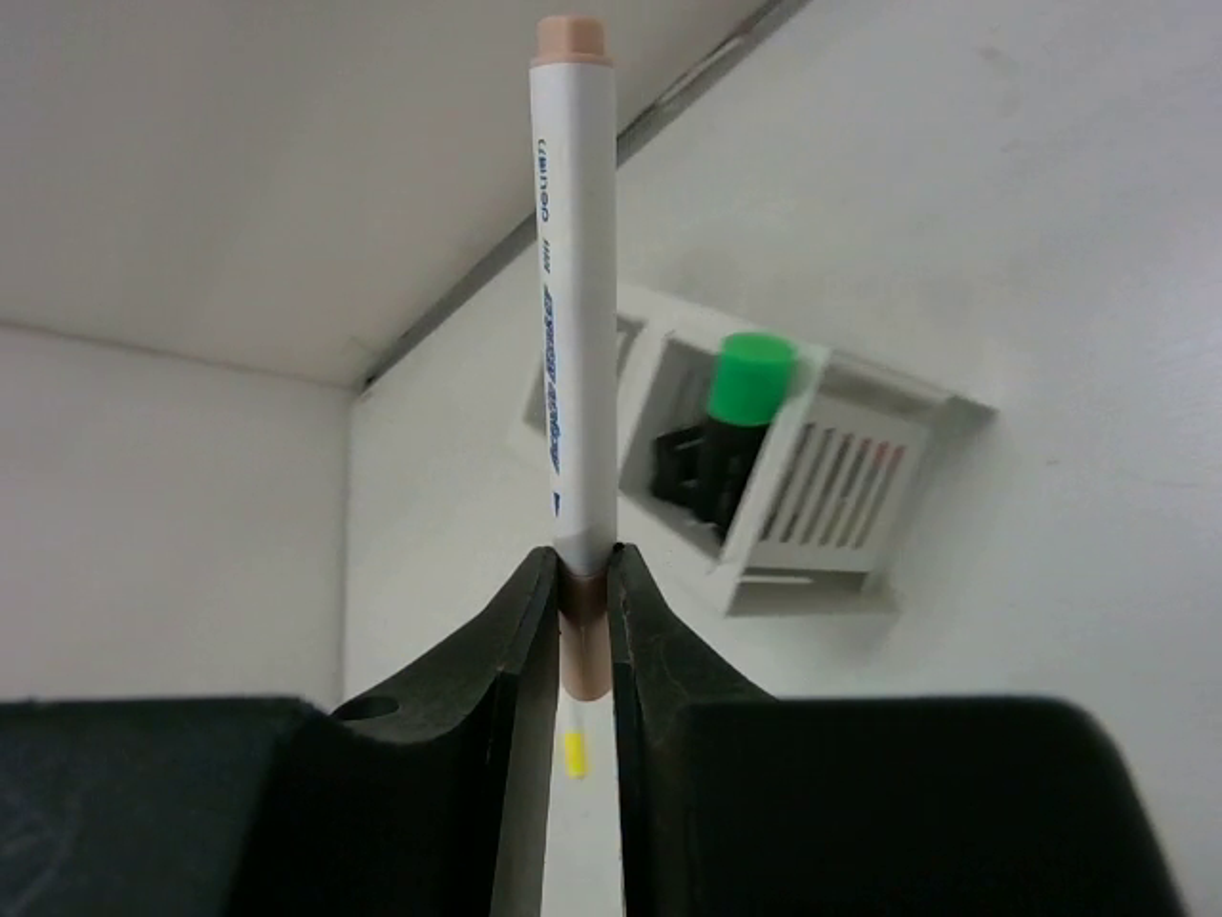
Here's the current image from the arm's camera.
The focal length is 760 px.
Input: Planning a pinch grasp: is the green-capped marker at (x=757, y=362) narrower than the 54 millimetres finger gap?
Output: yes
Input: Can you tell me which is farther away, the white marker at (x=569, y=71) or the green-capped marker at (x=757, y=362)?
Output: the green-capped marker
